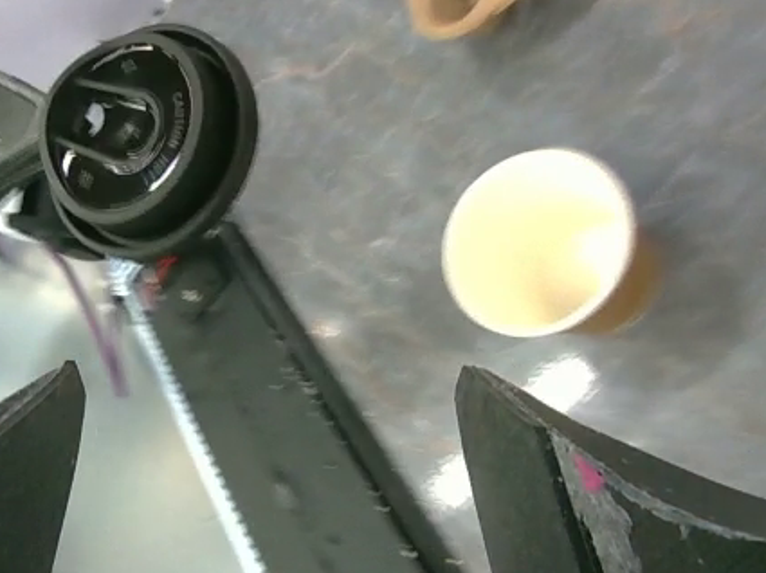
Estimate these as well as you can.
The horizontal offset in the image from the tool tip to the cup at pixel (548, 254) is 140 mm to the right.
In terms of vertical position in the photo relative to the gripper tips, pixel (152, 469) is further down.
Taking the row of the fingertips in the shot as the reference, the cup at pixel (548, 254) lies above it.
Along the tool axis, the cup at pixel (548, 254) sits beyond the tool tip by 160 mm.
